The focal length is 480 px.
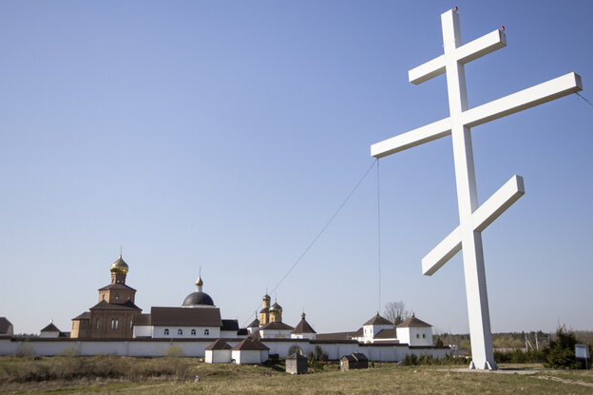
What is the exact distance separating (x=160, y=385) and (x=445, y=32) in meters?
17.8

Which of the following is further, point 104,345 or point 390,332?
point 390,332

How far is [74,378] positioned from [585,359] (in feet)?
87.7

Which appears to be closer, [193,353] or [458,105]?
[458,105]

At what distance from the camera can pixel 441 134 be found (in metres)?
14.2

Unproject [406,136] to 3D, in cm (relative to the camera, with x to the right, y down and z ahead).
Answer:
(338, -189, 1483)

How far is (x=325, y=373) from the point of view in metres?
19.5

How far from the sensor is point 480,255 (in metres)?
13.4

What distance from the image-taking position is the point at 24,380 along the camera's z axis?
27.7 metres

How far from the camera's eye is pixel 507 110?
41.9 feet

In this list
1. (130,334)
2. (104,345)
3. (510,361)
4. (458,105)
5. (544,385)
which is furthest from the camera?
(130,334)

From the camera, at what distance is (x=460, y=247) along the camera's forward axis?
13.7 metres

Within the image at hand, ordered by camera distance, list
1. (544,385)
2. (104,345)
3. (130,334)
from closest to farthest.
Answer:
(544,385)
(104,345)
(130,334)

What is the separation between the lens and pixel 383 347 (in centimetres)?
4704

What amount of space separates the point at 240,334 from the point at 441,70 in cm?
5346

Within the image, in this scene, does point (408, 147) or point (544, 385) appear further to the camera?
point (408, 147)

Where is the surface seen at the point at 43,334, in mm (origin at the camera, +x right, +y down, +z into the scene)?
(-32241, 17443, 61569)

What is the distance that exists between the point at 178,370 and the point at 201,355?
565 inches

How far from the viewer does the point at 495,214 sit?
12809 millimetres

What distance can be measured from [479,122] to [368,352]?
1444 inches

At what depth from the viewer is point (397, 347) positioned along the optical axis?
47478 mm

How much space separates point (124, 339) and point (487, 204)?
38.6 m

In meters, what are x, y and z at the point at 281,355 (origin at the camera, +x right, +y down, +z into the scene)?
(-1.41, 15.04, 46.46)
